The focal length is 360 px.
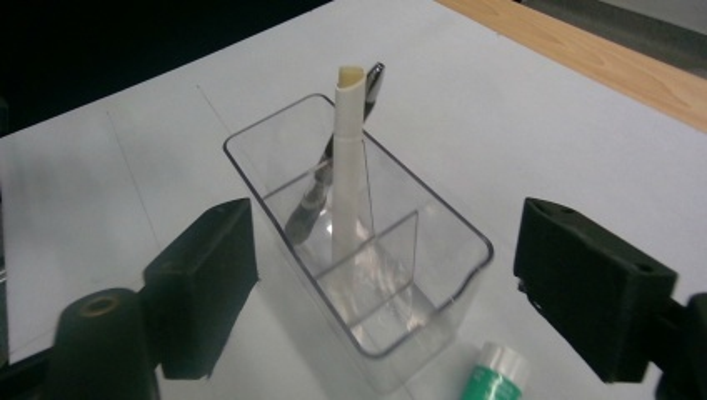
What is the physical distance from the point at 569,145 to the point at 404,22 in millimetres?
240

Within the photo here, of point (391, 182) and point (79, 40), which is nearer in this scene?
point (391, 182)

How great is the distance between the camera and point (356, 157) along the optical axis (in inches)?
6.47

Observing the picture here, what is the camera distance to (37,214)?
0.306 metres

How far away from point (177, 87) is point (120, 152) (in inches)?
3.86

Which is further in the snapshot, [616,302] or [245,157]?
[245,157]

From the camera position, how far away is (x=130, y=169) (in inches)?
12.86

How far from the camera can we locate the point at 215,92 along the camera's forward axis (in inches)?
15.03

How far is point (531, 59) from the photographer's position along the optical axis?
0.358 m

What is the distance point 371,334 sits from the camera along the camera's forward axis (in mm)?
218

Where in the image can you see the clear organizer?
(434,250)

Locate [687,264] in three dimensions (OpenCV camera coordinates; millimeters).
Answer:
(207, 40, 223)

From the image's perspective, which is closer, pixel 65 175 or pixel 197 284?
pixel 197 284

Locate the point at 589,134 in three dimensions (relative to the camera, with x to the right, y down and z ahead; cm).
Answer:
(19.2, -5.3, 29.3)

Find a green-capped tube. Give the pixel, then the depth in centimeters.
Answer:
(499, 375), 17.5 centimeters

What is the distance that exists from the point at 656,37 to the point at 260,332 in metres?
1.738

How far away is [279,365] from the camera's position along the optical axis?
0.214m

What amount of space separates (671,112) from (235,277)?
1.327 feet

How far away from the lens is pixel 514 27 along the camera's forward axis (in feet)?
1.395
